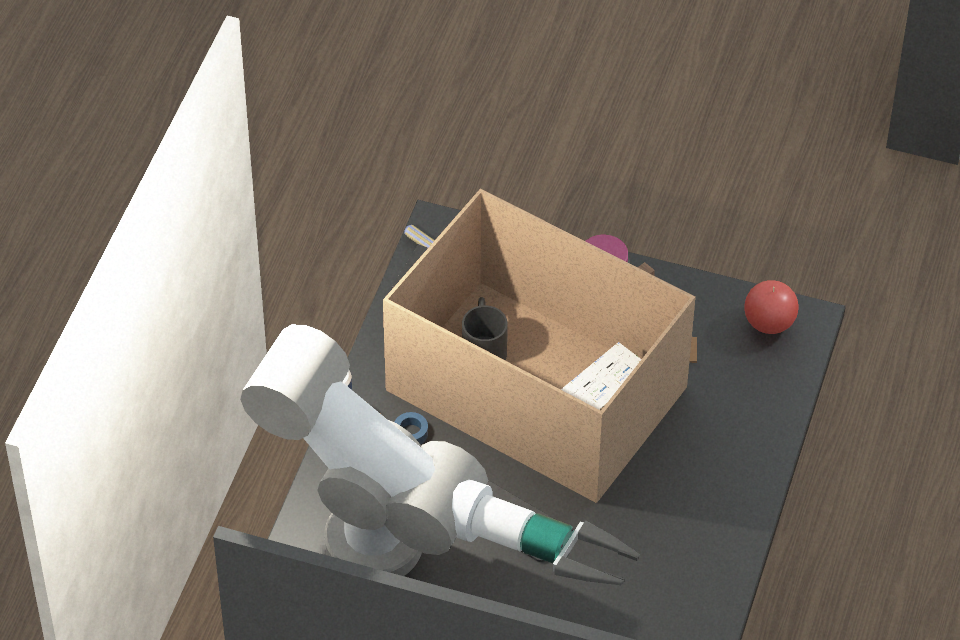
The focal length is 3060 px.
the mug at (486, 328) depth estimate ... 4.7 metres
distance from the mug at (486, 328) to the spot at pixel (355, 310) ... 0.9 metres
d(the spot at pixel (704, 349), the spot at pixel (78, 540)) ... 1.0 metres
